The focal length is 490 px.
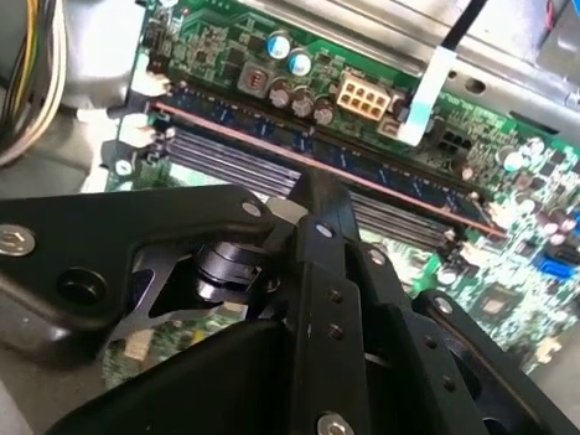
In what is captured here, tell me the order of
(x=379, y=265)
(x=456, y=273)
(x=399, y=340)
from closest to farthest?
(x=399, y=340)
(x=379, y=265)
(x=456, y=273)

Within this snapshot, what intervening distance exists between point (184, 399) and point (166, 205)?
0.139 ft

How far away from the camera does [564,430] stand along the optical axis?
88mm

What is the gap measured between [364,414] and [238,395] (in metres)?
0.018

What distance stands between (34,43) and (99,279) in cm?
14.9

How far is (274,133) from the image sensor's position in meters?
0.176

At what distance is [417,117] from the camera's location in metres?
0.177

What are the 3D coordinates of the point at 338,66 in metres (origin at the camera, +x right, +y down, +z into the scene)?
(0.019, -0.058, 0.187)

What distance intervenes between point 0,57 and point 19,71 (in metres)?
0.016

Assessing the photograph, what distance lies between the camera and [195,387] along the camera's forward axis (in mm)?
69

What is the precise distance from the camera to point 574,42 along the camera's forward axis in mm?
176

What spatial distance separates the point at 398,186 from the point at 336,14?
2.82 inches

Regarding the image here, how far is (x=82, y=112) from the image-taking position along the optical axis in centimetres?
19.7

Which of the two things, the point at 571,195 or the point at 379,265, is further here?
the point at 571,195

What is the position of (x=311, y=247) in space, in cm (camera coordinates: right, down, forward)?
(0.5, 0.6, 10.7)

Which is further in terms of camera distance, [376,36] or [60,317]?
[376,36]

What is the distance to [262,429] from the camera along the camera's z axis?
0.222ft

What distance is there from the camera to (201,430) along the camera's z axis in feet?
0.208

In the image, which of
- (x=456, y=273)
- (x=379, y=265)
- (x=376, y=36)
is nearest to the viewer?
(x=379, y=265)

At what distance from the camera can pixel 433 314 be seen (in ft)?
0.367

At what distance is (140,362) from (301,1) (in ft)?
0.649

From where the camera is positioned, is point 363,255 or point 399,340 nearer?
point 399,340

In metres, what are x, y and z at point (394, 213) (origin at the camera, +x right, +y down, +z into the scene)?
(0.046, -0.002, 0.213)
